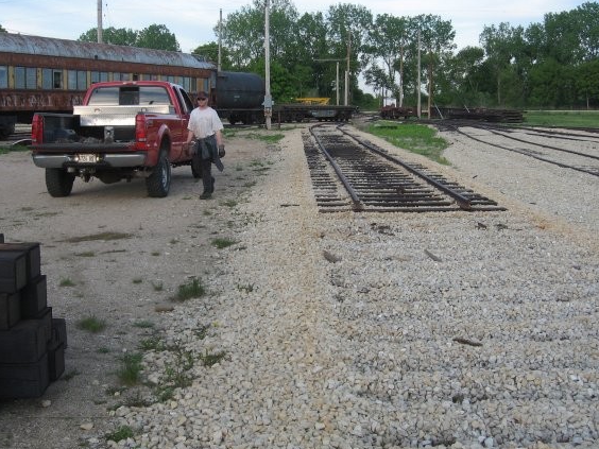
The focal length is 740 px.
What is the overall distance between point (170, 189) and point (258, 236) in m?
5.13

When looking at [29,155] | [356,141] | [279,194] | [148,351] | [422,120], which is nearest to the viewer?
[148,351]

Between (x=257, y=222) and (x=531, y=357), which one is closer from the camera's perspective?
(x=531, y=357)

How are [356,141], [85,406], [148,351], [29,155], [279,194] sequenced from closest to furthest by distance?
[85,406], [148,351], [279,194], [29,155], [356,141]

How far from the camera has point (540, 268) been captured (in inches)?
272

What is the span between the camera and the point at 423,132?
34167 millimetres

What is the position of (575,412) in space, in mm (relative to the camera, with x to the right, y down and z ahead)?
(1400, 953, 3828)

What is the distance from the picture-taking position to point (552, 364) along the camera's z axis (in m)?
4.51

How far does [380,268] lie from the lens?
7.01 metres

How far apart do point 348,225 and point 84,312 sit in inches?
163

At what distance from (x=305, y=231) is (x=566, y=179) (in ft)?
25.5

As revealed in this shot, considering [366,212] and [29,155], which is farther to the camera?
[29,155]

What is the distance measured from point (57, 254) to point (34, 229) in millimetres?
1733

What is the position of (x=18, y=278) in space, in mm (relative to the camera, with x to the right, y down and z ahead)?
(-1394, 268, 3654)

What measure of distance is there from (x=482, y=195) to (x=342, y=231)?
11.8 feet

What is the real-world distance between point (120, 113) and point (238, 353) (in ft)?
29.3

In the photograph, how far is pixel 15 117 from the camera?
27.1 m

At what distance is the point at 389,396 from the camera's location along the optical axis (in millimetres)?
4082

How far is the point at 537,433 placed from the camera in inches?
142

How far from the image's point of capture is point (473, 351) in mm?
4715

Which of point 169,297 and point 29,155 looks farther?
point 29,155

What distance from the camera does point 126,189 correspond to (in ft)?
44.9

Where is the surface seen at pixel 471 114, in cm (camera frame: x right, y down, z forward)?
(1311, -845, 5652)
